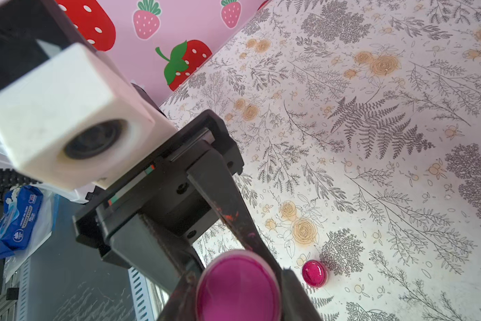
Using the pink disc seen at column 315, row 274 as the baseline, is the pink lid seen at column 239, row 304 closer to the camera or farther from it?
closer
Is the pink disc currently positioned right of the claw?
Yes.
Does the pink lid appear to the left or to the right of the pink disc in the frame?
left
